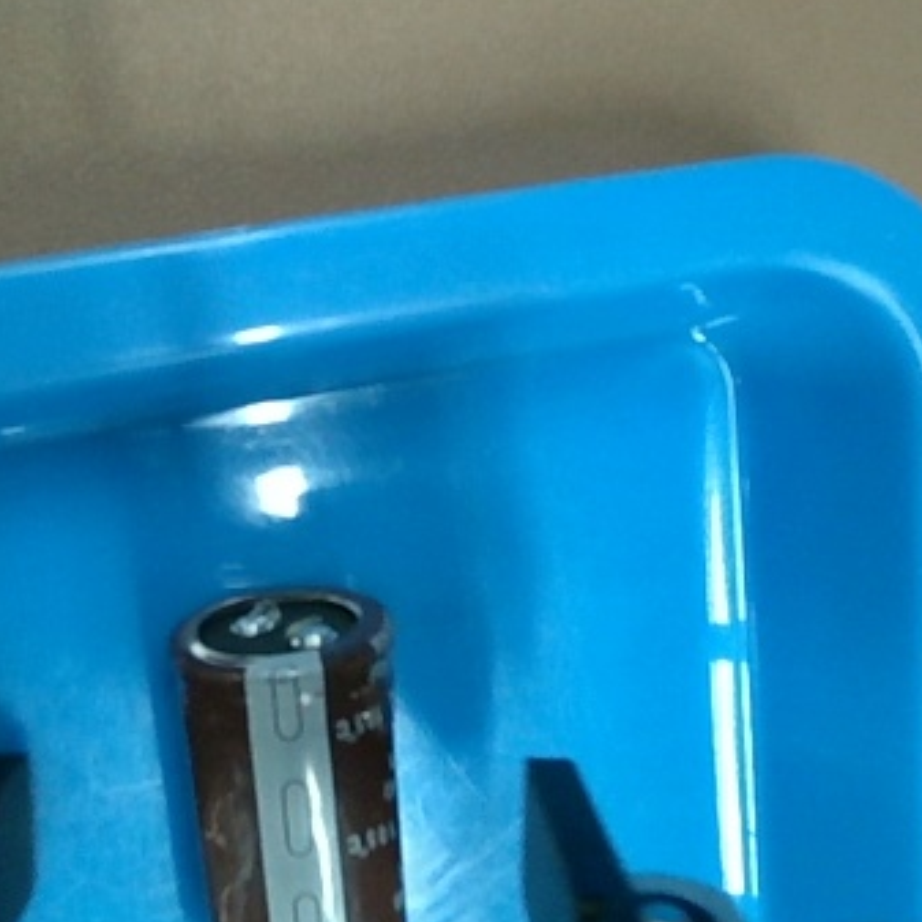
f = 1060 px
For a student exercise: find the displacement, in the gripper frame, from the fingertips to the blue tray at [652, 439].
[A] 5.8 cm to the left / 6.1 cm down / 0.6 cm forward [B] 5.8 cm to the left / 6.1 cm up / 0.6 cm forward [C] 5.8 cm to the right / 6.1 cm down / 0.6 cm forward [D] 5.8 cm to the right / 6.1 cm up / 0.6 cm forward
D
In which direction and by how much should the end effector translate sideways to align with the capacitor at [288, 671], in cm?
0.4 cm to the right
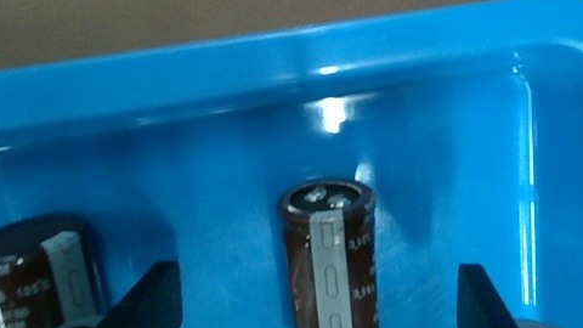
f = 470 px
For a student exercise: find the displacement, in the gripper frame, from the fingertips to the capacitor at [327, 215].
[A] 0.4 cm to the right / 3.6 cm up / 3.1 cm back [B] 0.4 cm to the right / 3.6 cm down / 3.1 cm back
A
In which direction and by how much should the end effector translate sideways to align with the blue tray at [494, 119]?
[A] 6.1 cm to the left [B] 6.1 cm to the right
B
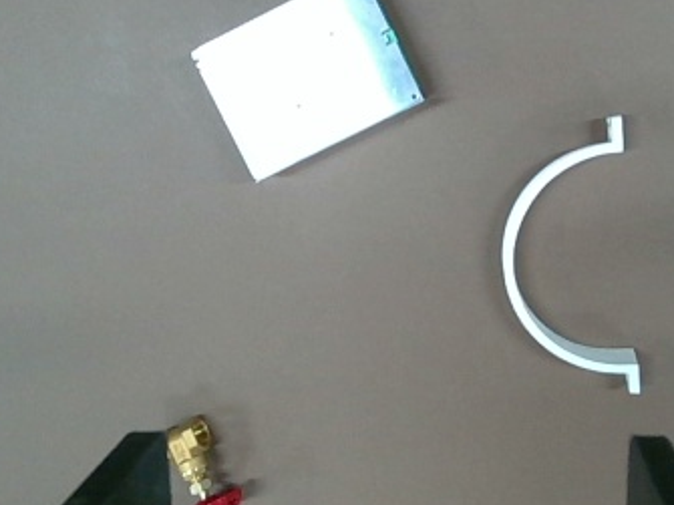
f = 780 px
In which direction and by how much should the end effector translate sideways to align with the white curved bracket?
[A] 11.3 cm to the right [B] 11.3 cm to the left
A
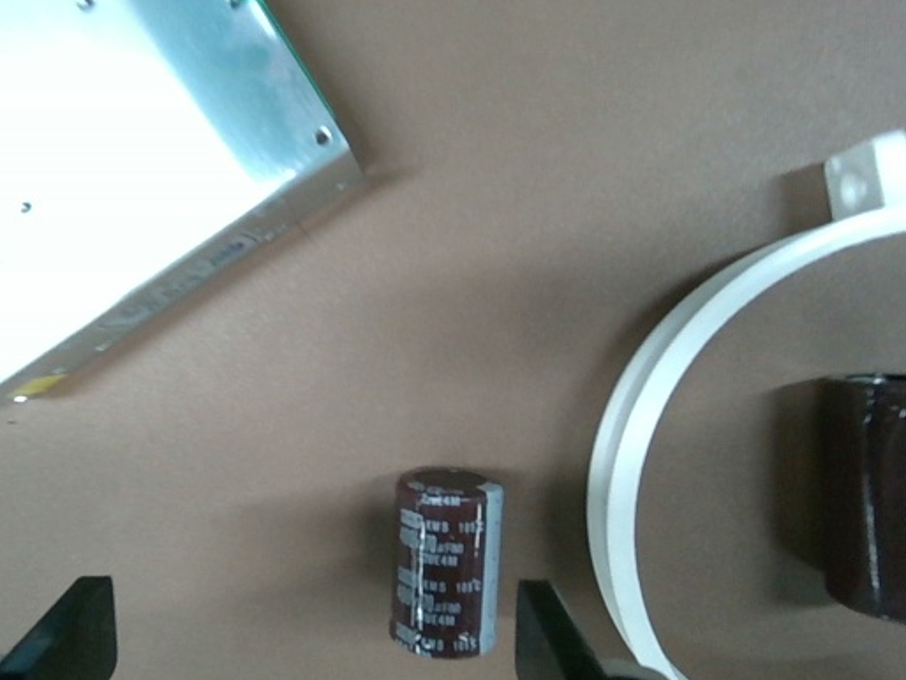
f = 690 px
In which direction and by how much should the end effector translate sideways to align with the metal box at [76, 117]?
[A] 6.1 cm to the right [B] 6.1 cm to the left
B
